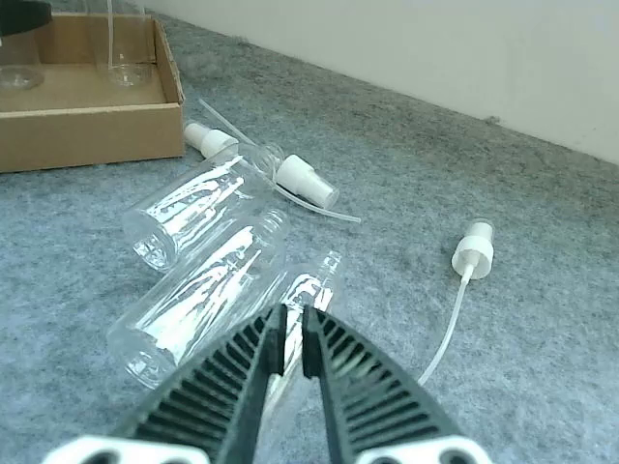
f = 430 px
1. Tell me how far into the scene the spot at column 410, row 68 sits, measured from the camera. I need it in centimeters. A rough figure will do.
42 centimeters.
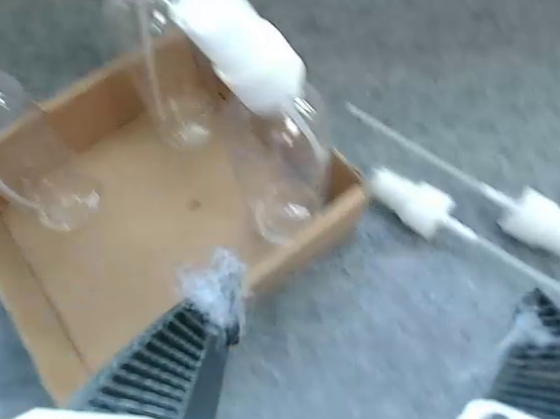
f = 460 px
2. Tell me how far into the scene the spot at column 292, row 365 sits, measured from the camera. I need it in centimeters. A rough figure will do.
21 centimeters.
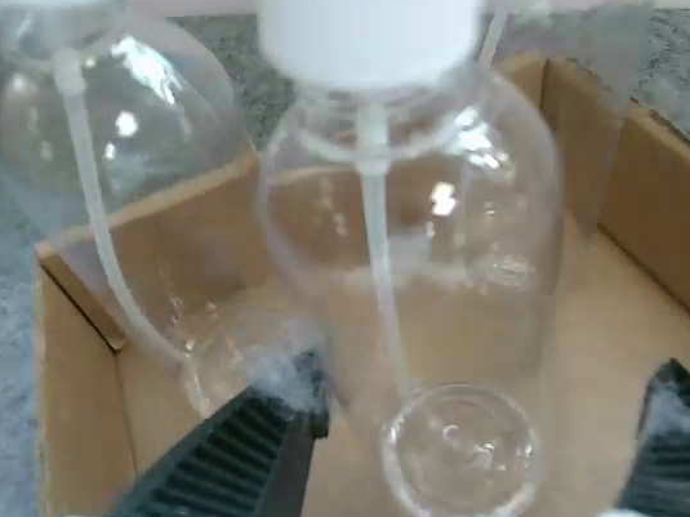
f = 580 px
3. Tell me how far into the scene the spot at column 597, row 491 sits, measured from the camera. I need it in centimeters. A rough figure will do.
13 centimeters.
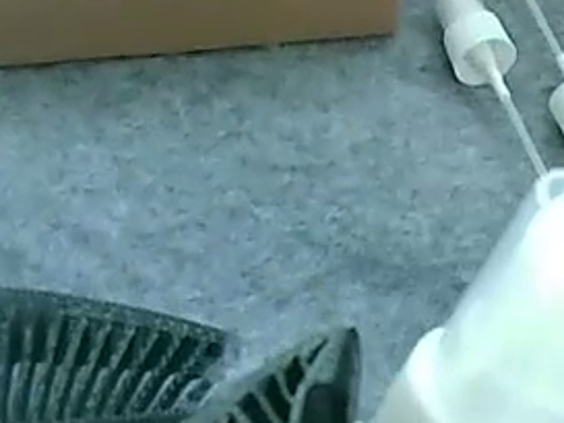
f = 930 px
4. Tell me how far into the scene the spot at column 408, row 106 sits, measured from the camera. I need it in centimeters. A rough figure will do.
32 centimeters.
